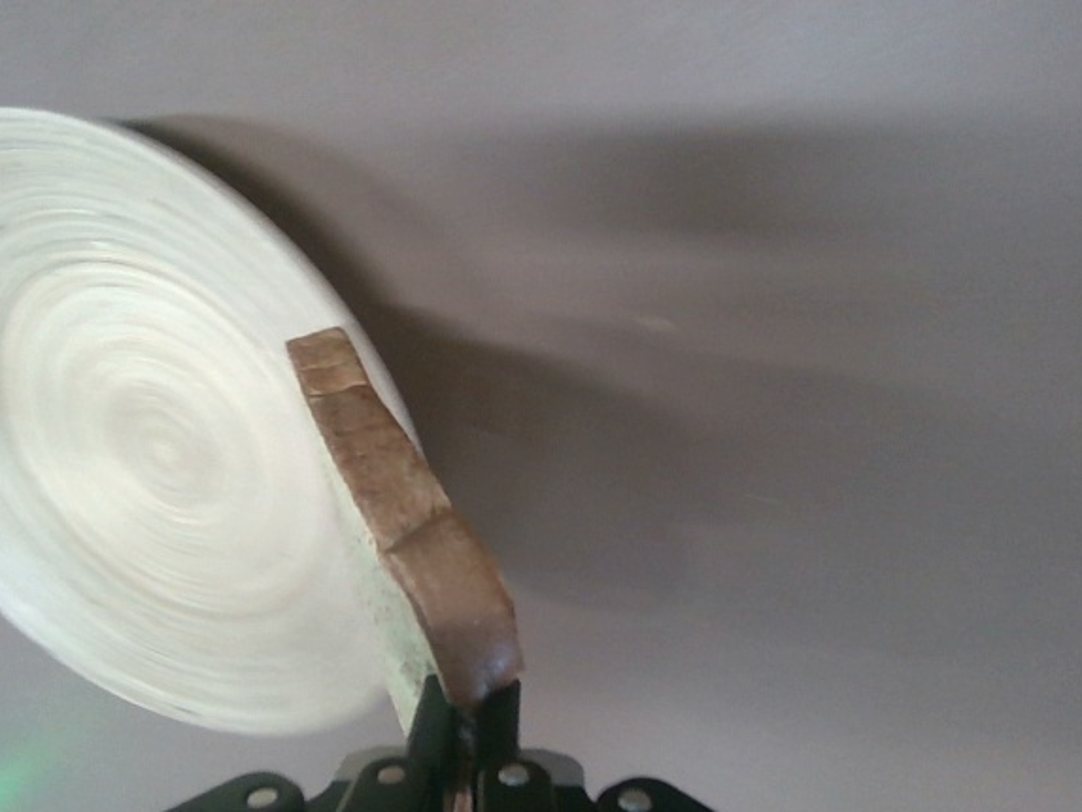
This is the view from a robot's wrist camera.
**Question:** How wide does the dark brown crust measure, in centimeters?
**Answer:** 1.7 centimetres

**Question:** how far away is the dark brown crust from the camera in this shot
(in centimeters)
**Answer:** 14.6 centimetres

